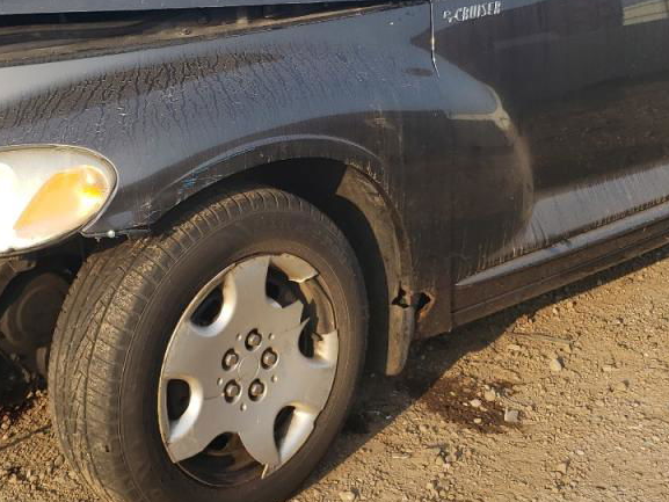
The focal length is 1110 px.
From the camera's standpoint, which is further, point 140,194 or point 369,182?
point 369,182

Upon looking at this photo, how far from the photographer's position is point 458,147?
279 centimetres

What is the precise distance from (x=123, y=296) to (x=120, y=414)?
249 mm

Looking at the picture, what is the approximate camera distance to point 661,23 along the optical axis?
10.9 feet

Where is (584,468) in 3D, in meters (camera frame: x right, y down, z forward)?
(0.67, 0.58, 3.06)

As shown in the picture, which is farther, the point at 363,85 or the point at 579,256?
the point at 579,256

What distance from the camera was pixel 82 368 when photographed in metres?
2.28

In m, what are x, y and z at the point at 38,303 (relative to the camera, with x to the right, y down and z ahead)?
(-0.66, 0.12, 2.45)

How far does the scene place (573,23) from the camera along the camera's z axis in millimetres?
3040

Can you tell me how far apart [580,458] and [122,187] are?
160 centimetres

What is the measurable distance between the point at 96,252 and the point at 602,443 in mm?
1600

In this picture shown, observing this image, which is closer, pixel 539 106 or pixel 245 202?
pixel 245 202

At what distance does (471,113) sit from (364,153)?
0.37 metres

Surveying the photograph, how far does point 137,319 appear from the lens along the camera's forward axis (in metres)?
2.26

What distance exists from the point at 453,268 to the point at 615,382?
35.7 inches

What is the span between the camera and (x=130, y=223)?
218 cm

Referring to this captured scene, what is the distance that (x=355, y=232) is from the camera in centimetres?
278

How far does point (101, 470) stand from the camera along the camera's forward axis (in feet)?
7.74

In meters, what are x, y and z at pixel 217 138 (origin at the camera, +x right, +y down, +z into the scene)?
(-0.24, -0.23, 2.29)

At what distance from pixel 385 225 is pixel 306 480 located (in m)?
0.68

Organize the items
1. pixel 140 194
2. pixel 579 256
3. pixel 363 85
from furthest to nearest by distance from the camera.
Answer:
pixel 579 256
pixel 363 85
pixel 140 194

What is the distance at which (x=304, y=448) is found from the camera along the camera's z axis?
2758mm

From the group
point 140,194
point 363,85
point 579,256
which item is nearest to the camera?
point 140,194
